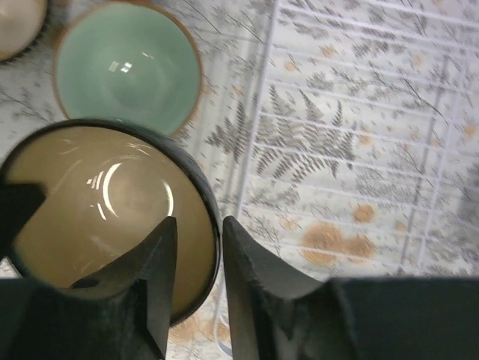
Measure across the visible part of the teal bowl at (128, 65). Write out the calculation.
Actual size ≈ 11.7 cm
Edges: (56, 51), (201, 76)
Apparent size = sqrt((201 - 56)^2 + (76 - 51)^2) = 147 px
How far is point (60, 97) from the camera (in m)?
0.257
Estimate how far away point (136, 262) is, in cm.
9.1
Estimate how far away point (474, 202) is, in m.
0.349
